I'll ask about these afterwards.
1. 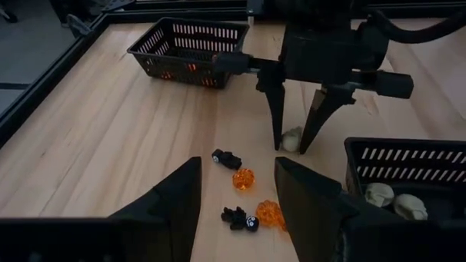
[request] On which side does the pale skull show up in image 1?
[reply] Right
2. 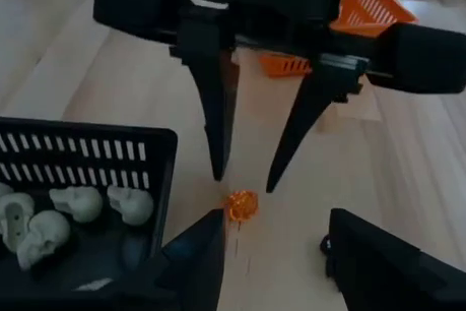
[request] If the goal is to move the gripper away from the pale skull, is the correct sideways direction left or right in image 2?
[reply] Right
